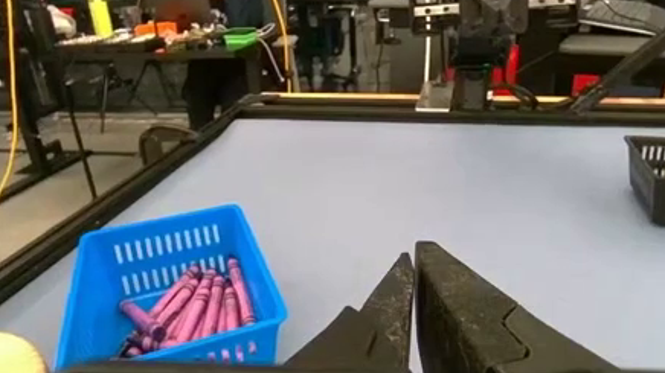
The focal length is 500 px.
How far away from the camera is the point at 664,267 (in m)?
0.374

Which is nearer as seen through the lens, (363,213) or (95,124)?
(363,213)

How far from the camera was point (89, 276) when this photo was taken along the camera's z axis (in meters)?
0.326

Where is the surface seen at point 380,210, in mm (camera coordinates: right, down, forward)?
(48, 24, 487)

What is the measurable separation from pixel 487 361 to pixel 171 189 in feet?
1.773

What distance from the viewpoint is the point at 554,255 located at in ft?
1.313

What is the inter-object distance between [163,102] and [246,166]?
3569mm

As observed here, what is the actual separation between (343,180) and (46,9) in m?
2.301

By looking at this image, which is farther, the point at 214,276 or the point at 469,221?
the point at 469,221

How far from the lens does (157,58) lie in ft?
7.075

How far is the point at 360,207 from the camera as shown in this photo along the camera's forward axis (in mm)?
497

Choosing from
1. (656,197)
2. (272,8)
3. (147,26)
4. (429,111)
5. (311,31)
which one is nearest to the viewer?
(656,197)

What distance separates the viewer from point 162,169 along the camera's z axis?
23.30 inches

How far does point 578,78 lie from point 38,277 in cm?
96.2

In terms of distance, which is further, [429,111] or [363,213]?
[429,111]

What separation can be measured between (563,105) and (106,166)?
2.987m

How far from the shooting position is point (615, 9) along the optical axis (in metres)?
1.078

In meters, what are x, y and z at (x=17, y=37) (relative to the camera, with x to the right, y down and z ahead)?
(-1.427, -0.679, 2.282)

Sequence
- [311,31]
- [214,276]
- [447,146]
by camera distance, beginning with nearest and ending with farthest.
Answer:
[214,276] < [447,146] < [311,31]

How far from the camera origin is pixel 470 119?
0.714 metres

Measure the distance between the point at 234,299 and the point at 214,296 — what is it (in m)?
0.014

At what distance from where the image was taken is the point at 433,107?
2.440 feet

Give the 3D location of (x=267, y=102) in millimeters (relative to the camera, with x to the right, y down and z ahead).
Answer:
(-110, -143, 848)
